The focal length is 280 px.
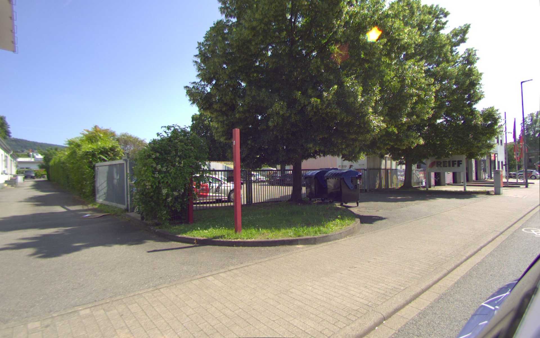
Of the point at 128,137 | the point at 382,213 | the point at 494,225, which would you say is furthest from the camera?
the point at 128,137

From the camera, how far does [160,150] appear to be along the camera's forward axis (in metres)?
6.44

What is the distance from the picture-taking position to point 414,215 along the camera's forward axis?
8.65 meters

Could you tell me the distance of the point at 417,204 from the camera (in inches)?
432

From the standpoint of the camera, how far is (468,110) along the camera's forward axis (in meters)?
16.1

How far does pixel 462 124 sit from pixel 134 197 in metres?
17.6

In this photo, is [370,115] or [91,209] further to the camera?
[91,209]

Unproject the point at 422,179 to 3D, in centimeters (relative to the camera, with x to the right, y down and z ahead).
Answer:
(1381, 117, 2469)

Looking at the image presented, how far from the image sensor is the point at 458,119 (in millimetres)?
16354

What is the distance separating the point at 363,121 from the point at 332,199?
529 cm

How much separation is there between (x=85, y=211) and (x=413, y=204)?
40.0 feet

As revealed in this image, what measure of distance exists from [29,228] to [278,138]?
266 inches

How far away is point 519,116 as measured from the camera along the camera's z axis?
2903cm

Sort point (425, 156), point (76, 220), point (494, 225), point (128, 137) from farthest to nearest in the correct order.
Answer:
point (128, 137) → point (425, 156) → point (76, 220) → point (494, 225)

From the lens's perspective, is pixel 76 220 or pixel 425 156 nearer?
pixel 76 220

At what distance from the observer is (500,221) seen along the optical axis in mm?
7831

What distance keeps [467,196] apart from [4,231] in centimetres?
1800

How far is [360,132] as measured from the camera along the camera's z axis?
24.2 feet

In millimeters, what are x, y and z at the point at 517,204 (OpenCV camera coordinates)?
(10563, 1554, 11729)

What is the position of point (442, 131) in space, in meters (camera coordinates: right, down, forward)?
(11.41, -2.13, 18.10)

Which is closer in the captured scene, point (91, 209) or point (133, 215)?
point (133, 215)

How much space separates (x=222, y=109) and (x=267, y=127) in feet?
6.08

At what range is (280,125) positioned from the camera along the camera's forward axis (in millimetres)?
7851
